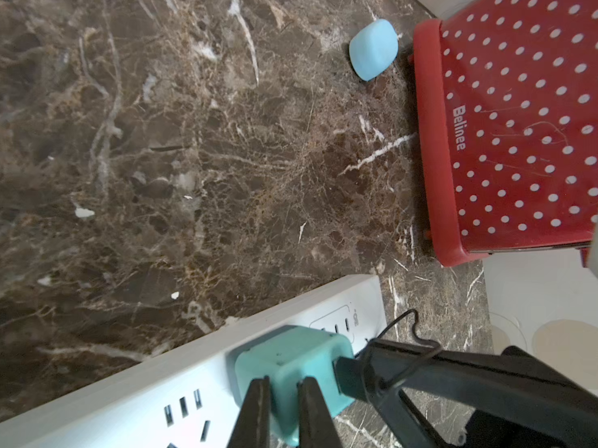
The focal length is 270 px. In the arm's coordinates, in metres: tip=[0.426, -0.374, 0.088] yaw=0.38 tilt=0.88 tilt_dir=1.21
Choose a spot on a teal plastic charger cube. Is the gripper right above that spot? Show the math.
Teal plastic charger cube: at (287, 366)
Spot straight below the gripper: (276, 389)
Gap right in the image ≈ 0.006 m
Gap up in the image ≈ 0.006 m
Image right, in the arm's axes = (cos(yaw), sin(yaw)) = (cos(0.38), sin(0.38)) = (0.929, 0.371)
Image up, in the arm's axes = (-sin(yaw), cos(yaw)) = (-0.371, 0.929)
Move = gap right × image right + gap up × image up = 0.006 × (0.929, 0.371) + 0.006 × (-0.371, 0.929) = (0.003, 0.008) m
Goal = tip + move = (0.426, -0.374) + (0.003, 0.008) = (0.429, -0.366) m
Length of the move = √(0.003² + 0.008²) = 0.009 m
Lined up (within 0.02 m)? 0.009 < 0.02, so yes
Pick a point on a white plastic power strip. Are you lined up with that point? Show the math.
White plastic power strip: at (132, 399)
Spot straight below the gripper: (276, 389)
Gap right in the image ≈ -0.038 m
Gap up in the image ≈ -0.006 m
Image right, in the arm's axes = (cos(yaw), sin(yaw)) = (cos(0.38), sin(0.38)) = (0.929, 0.371)
Image up, in the arm's axes = (-sin(yaw), cos(yaw)) = (-0.371, 0.929)
Move = gap right × image right + gap up × image up = -0.038 × (0.929, 0.371) + (-0.006) × (-0.371, 0.929) = (-0.033, -0.020) m
Goal = tip + move = (0.426, -0.374) + (-0.033, -0.020) = (0.393, -0.394) m
Length of the move = √((-0.033)² + (-0.020)²) = 0.039 m
Lined up (within 0.02 m)? 0.039 ≥ 0.02, so no
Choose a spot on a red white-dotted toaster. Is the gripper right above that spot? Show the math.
Red white-dotted toaster: at (527, 122)
Spot straight below the gripper: (276, 389)
Gap right in the image ≈ 0.260 m
Gap up in the image ≈ 0.169 m
Image right, in the arm's axes = (cos(yaw), sin(yaw)) = (cos(0.38), sin(0.38)) = (0.929, 0.371)
Image up, in the arm's axes = (-sin(yaw), cos(yaw)) = (-0.371, 0.929)
Move = gap right × image right + gap up × image up = 0.260 × (0.929, 0.371) + 0.169 × (-0.371, 0.929) = (0.179, 0.253) m
Goal = tip + move = (0.426, -0.374) + (0.179, 0.253) = (0.605, -0.121) m
Length of the move = √(0.179² + 0.253²) = 0.310 m
Lined up (within 0.02 m)? 0.310 ≥ 0.02, so no
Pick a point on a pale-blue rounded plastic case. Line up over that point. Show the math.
Pale-blue rounded plastic case: at (374, 48)
Spot straight below the gripper: (276, 389)
Gap right in the image ≈ 0.146 m
Gap up in the image ≈ 0.233 m
Image right, in the arm's axes = (cos(yaw), sin(yaw)) = (cos(0.38), sin(0.38)) = (0.929, 0.371)
Image up, in the arm's axes = (-sin(yaw), cos(yaw)) = (-0.371, 0.929)
Move = gap right × image right + gap up × image up = 0.146 × (0.929, 0.371) + 0.233 × (-0.371, 0.929) = (0.049, 0.271) m
Goal = tip + move = (0.426, -0.374) + (0.049, 0.271) = (0.475, -0.103) m
Length of the move = √(0.049² + 0.271²) = 0.275 m
Already lined up (within 0.02 m)? 0.275 ≥ 0.02, so no
